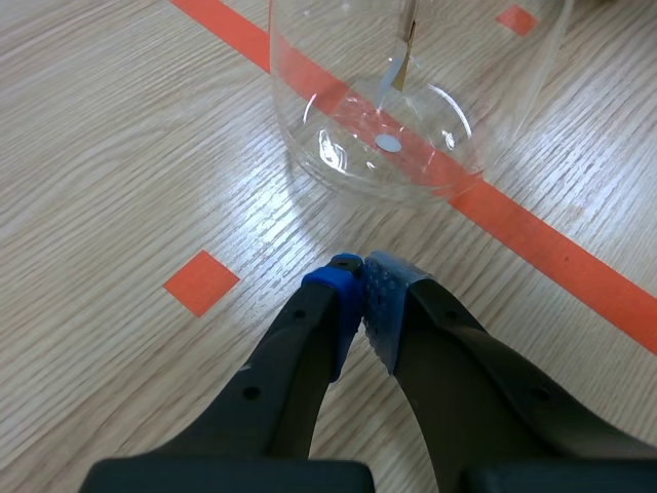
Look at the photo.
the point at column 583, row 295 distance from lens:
0.146 m.
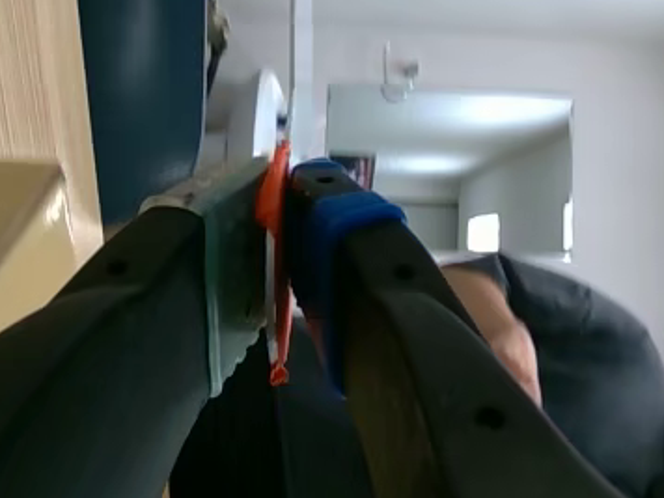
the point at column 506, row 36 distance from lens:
2.646 m.
